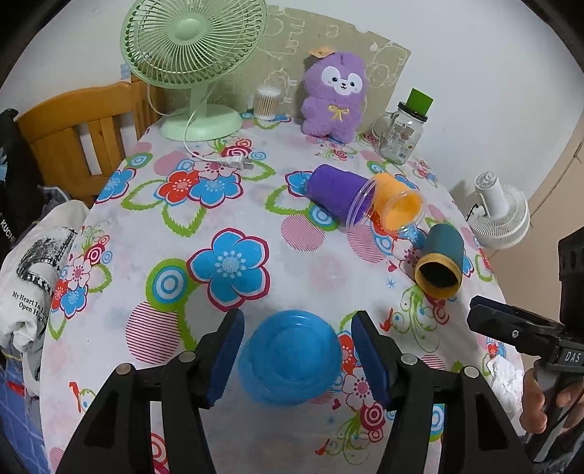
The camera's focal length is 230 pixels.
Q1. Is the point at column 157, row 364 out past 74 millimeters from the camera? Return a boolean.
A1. True

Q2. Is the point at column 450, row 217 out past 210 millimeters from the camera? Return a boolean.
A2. True

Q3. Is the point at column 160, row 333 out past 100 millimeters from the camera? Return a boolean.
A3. True

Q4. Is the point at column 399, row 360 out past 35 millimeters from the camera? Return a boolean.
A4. True

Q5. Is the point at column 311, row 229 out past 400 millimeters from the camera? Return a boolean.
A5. False

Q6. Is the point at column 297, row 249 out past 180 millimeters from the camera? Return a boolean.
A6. True

